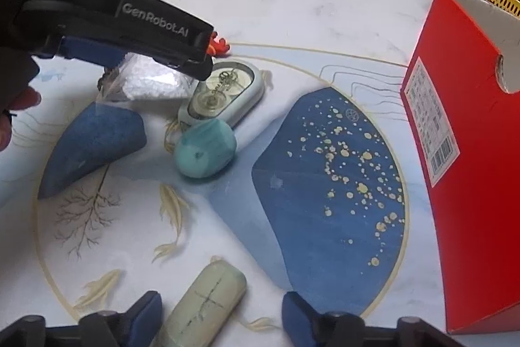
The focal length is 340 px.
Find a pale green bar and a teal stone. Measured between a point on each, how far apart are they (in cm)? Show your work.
Pale green bar: at (204, 312), depth ≈ 15.5 cm
Teal stone: at (204, 150), depth ≈ 19.4 cm
Difference across the image ≈ 8.3 cm
Depth difference = 19.4 - 15.5 = 3.9 cm
Total distance = √(difference across the image² + depth difference²) = √(8.3² + 3.9²) = 9.2 cm
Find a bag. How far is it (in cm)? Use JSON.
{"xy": [154, 84], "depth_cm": 22.3}
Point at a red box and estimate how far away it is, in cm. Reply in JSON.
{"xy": [502, 200], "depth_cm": 12.4}
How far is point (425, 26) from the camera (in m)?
0.19
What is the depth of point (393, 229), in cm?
19.4
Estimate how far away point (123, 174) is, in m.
0.21
